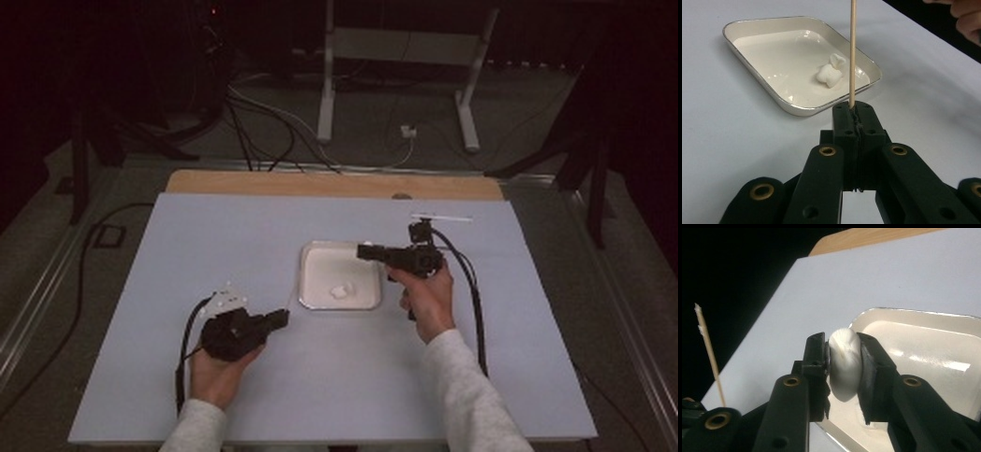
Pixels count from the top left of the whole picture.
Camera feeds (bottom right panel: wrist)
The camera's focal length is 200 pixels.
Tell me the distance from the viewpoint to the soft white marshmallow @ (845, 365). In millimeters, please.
89 millimeters.
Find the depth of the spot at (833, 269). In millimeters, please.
398 millimeters.
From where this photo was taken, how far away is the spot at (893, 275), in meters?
0.286 meters.
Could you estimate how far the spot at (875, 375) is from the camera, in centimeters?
7.5 centimeters.
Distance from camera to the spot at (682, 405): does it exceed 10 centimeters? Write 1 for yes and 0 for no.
1
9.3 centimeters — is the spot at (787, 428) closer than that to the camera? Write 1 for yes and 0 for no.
1
